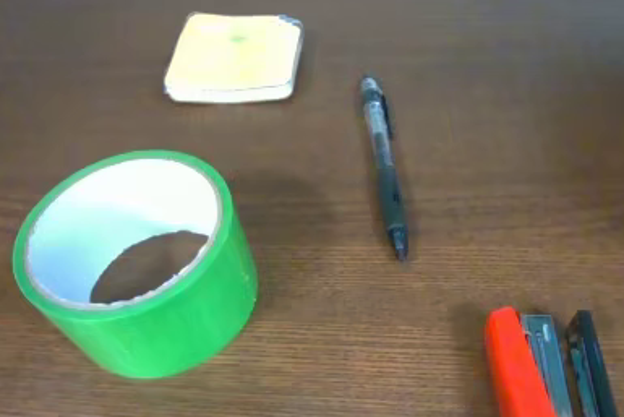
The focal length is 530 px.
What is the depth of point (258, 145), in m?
0.308
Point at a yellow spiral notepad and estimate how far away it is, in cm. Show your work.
Pixel: (237, 52)
Endpoints: (171, 56), (296, 61)
Size in pixels = sqrt((296 - 171)^2 + (61 - 56)^2) = 125 px
True size ≈ 8.6 cm
Depth = focal length * true size / size in pixels = 530 * 8.6 / 125 = 36.5 cm
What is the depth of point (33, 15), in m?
0.421
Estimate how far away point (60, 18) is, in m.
0.414
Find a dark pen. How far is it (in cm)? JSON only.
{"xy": [373, 101], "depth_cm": 31.3}
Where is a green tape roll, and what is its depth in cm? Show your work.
Pixel: (146, 195)
Endpoints: (94, 165), (176, 372)
Size in pixels = sqrt((176 - 94)^2 + (372 - 165)^2) = 223 px
True size ≈ 9.7 cm
Depth = focal length * true size / size in pixels = 530 * 9.7 / 223 = 23.1 cm
